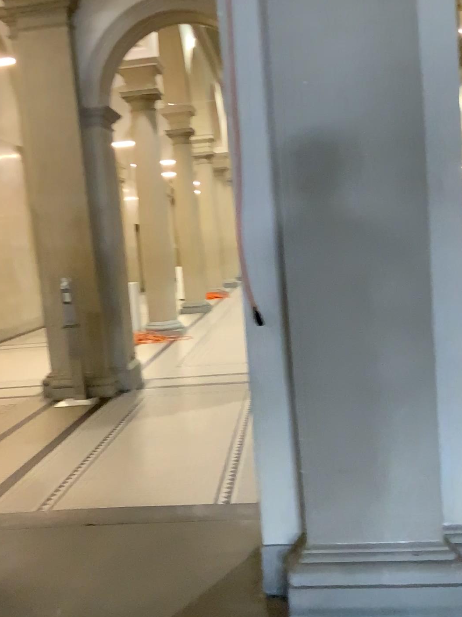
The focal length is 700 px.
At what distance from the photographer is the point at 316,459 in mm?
2859

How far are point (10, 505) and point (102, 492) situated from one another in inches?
22.8

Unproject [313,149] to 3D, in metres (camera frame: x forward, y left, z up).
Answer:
(2.73, -0.32, 0.61)

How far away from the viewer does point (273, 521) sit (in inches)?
120

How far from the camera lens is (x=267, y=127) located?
2798mm

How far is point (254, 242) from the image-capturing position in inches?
115

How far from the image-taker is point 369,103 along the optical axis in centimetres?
270

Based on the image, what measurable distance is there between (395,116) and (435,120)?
0.20 m

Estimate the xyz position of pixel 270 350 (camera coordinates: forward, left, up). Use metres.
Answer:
(2.95, -0.17, -0.18)

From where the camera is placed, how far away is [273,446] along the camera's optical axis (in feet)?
9.81

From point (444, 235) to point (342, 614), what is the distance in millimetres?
1575

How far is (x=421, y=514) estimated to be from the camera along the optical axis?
2885 millimetres

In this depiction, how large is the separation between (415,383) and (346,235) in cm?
66

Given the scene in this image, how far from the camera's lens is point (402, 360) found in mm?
2794

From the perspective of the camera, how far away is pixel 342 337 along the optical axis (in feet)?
9.17

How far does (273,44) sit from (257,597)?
7.51ft

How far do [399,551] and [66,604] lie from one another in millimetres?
1476

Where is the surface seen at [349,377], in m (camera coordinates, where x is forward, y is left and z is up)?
(2.81, -0.47, -0.27)
